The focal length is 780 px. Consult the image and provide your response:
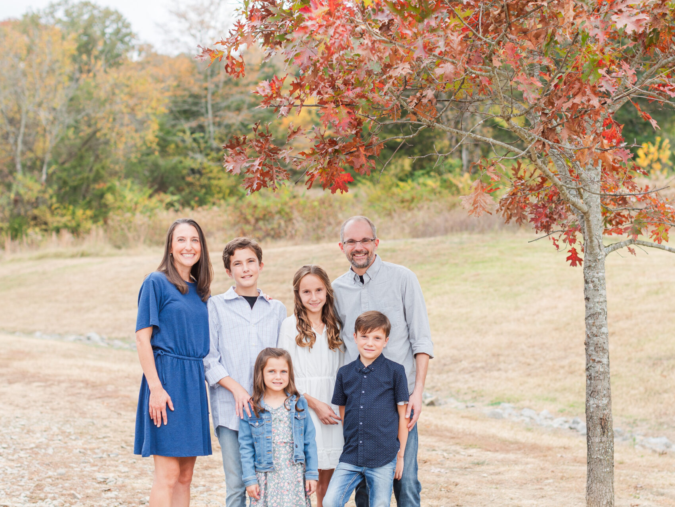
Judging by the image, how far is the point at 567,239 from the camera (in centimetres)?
509

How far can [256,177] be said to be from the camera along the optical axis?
4.00m

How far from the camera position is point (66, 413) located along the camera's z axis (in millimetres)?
9146

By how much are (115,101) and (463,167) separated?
12.3 metres

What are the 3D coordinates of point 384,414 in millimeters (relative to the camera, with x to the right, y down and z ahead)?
(238, 806, 3864)

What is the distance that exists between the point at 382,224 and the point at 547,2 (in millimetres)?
18450

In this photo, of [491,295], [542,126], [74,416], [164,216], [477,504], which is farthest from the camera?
[164,216]

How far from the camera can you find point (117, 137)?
91.2 ft

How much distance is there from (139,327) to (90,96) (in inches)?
995

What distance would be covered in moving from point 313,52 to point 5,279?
67.5ft

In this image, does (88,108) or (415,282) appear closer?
(415,282)

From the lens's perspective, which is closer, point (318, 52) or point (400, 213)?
point (318, 52)

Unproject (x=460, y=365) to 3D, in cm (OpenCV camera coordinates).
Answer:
(192, 174, 1193)

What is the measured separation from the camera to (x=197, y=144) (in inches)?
1300

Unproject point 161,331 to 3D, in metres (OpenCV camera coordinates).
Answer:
(-0.88, 0.39, 3.97)

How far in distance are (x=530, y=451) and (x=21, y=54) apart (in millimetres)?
24188

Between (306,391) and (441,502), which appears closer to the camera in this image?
(306,391)

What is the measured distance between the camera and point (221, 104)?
110ft

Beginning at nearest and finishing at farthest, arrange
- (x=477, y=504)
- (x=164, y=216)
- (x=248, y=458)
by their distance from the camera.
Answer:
1. (x=248, y=458)
2. (x=477, y=504)
3. (x=164, y=216)

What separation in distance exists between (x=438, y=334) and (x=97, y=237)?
1529cm

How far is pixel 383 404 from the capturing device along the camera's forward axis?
12.7 feet

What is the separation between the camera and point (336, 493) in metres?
3.87

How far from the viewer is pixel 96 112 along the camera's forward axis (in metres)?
27.3
